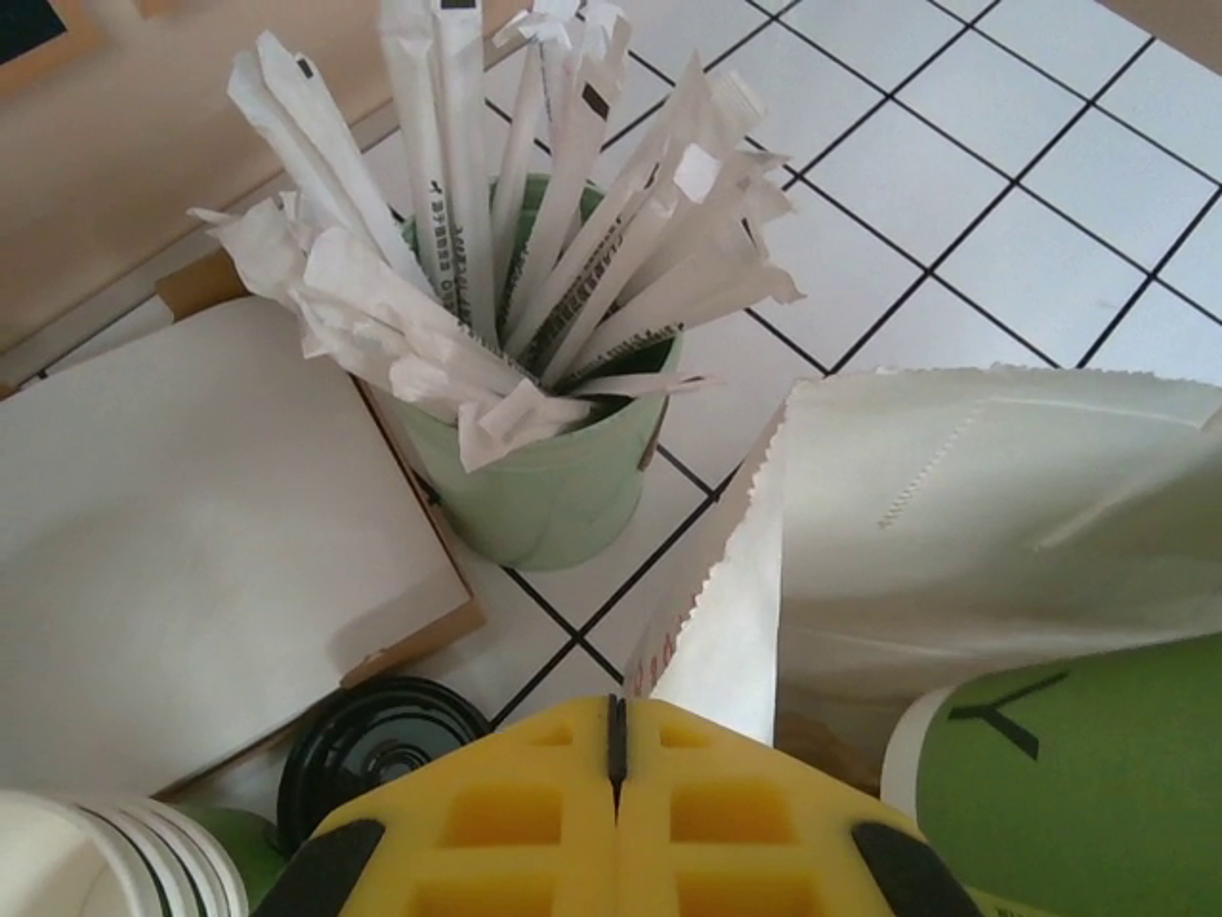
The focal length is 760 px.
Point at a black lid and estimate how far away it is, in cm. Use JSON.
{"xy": [379, 730], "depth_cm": 31.2}
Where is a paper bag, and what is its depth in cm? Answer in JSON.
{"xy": [974, 520], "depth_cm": 18.0}
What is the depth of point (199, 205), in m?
0.44
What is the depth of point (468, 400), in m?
0.20
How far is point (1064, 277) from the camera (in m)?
0.45
